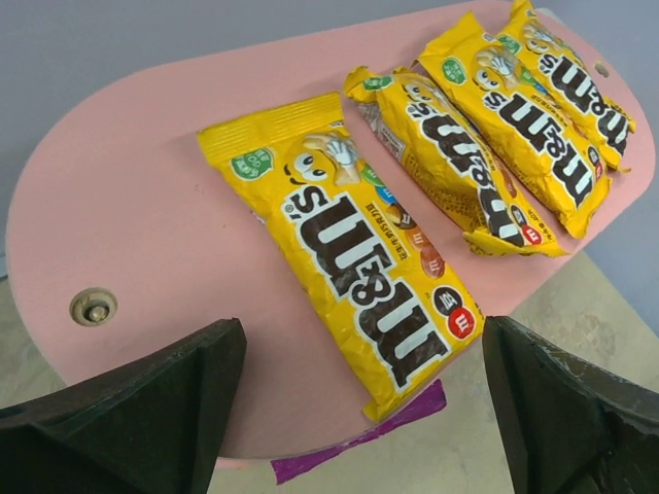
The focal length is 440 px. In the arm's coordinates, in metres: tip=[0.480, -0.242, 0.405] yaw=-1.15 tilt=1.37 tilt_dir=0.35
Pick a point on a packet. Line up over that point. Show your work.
Packet: at (394, 306)
Where the gripper would land: (358, 332)
Gap right in the picture ≈ 0.013 m
Gap up in the picture ≈ 0.011 m
Picture right, in the arm's axes = (cos(yaw), sin(yaw)) = (cos(-1.15), sin(-1.15)) = (0.408, -0.913)
Picture up, in the arm's axes = (-sin(yaw), cos(yaw)) = (0.913, 0.408)
Move = gap right × picture right + gap up × picture up = 0.013 × (0.408, -0.913) + 0.011 × (0.913, 0.408) = (0.015, -0.007) m
New position = tip + move = (0.480, -0.242) + (0.015, -0.007) = (0.495, -0.249) m
Distance to move = √(0.015² + (-0.007)²) = 0.017 m
Lined up before moving (within 0.02 m)? 0.017 < 0.02, so yes
